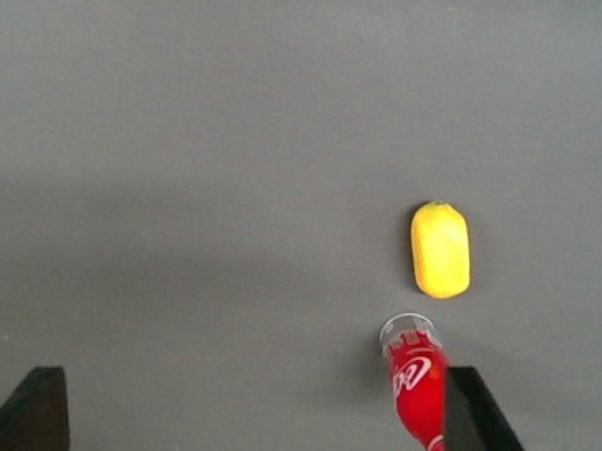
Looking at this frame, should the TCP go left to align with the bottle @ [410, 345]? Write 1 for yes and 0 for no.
0
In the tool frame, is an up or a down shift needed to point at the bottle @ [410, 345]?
down
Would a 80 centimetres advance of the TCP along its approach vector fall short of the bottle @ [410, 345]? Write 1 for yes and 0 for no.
0
